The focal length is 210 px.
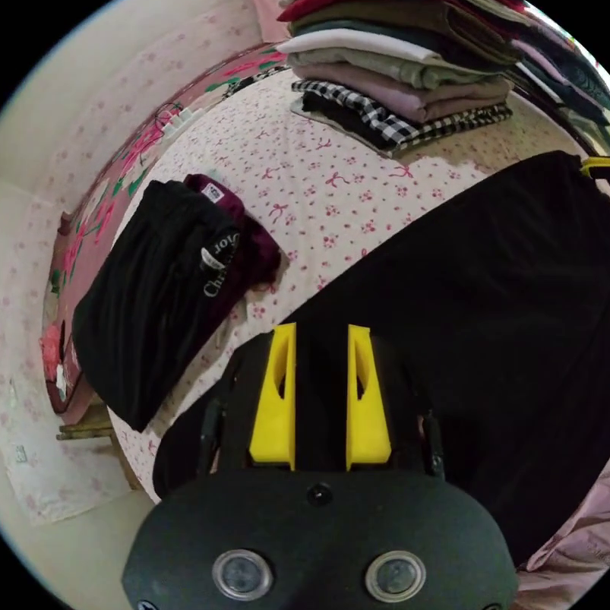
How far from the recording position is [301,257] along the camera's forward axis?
270 mm

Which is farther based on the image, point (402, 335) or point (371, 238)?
point (371, 238)

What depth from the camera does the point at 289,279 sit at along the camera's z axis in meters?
0.27

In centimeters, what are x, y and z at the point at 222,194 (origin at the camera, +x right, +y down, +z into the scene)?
(-12.0, -16.0, 27.7)

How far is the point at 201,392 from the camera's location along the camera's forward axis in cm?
27.4

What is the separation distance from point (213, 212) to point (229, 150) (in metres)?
0.27

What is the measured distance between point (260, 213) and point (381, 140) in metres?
0.21

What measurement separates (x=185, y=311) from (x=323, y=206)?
0.22 m

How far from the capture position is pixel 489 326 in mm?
165

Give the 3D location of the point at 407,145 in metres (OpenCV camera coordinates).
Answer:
(0.138, -0.232, 0.237)

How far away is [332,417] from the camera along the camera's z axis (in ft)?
0.60

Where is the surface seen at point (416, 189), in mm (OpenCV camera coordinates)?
(147, -161, 245)

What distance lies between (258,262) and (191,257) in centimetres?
7.8

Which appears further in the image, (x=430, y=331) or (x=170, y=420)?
(x=170, y=420)

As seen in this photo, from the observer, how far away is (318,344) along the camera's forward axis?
0.21 metres

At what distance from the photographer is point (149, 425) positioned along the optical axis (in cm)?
30.1

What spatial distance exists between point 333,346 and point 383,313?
5.9 centimetres

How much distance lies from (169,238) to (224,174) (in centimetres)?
21.8

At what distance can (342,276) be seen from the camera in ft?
0.75

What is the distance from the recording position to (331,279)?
251mm
